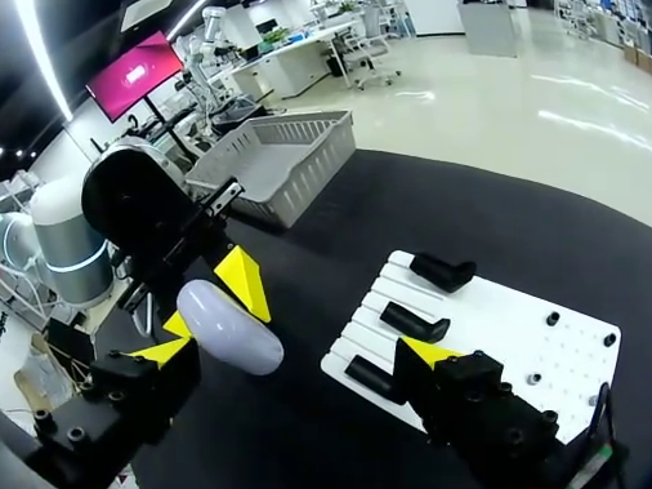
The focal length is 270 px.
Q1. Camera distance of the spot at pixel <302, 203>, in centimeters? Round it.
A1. I'd say 43 cm.

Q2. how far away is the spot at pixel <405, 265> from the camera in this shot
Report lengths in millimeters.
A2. I'd estimate 295 mm.

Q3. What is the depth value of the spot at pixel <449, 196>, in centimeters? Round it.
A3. Estimated at 34 cm.

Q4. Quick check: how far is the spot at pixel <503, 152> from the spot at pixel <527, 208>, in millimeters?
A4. The distance is about 1483 mm.

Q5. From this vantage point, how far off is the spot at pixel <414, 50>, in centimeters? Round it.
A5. I'd estimate 322 cm.

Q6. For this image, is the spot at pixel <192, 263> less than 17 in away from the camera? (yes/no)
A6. yes

